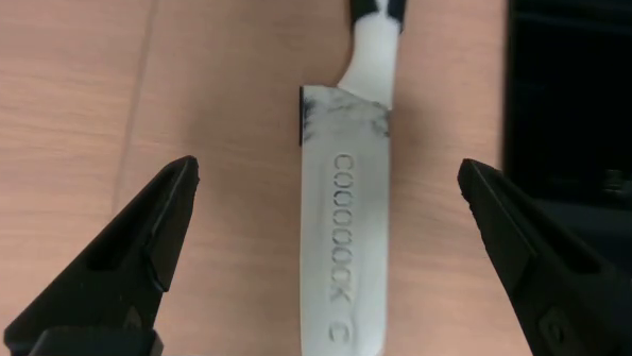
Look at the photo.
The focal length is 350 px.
Prompt: Find the distance between the spot at (259, 247) and the spot at (211, 84). (Unit: cm) Leave out the unit.
Response: 9.7

Prompt: Tell me the distance between the camera and the spot at (195, 251). (Unit: cm) Leave out the unit.
Response: 18.3

Prompt: Compute the depth of the spot at (175, 349) in camera coordinates. (Unit: cm) Leave out the unit.
Response: 17.4

